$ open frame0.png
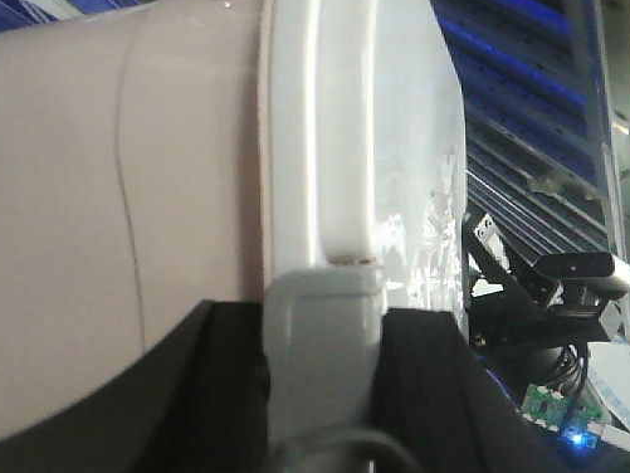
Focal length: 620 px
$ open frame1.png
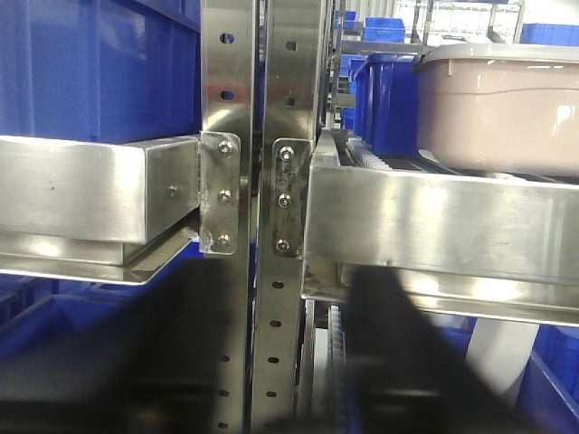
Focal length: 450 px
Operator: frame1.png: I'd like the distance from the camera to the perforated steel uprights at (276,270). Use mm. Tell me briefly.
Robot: Looks like 482 mm.
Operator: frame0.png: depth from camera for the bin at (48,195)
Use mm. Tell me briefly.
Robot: About 156 mm from the camera.
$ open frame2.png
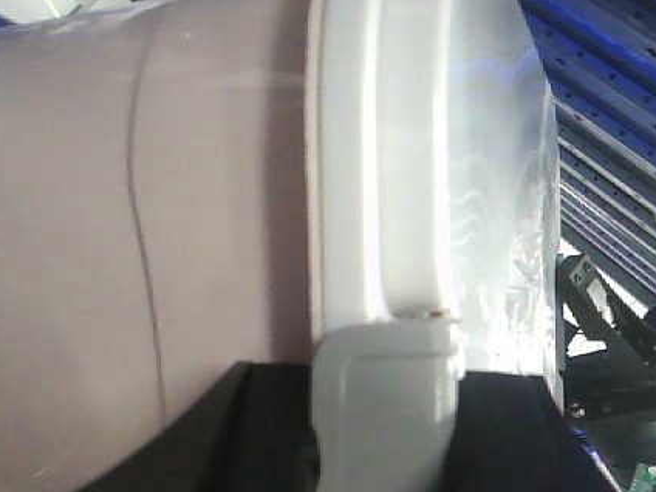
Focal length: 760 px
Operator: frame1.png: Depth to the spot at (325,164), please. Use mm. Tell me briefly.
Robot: Estimated at 307 mm.
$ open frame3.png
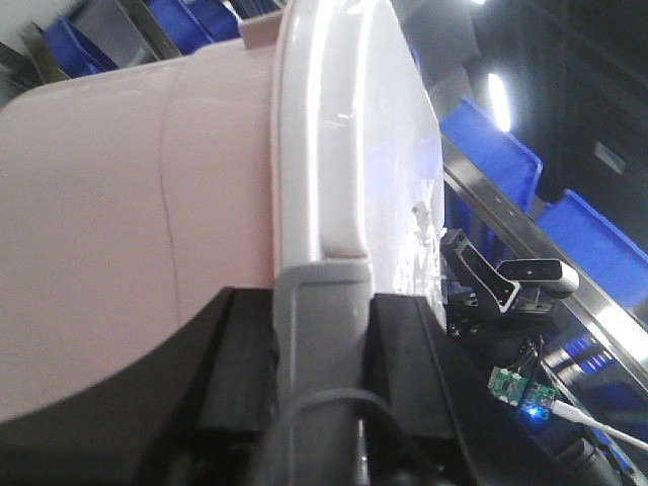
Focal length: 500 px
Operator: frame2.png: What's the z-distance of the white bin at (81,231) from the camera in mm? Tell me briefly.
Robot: 160 mm.
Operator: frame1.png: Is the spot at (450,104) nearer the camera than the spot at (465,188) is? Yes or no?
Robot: no
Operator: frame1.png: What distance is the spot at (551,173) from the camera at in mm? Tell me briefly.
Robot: Maybe 566 mm.
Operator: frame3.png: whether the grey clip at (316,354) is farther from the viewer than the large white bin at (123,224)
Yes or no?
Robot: no
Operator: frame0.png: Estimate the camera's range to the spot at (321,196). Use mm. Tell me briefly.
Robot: 114 mm or so.
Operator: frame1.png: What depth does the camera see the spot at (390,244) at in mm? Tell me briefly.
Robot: About 305 mm.
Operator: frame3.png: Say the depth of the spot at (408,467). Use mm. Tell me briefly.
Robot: About 76 mm.
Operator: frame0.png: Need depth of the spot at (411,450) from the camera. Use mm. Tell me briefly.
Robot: 77 mm or so.
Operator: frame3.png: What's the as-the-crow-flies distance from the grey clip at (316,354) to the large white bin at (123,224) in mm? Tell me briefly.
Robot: Approximately 78 mm.
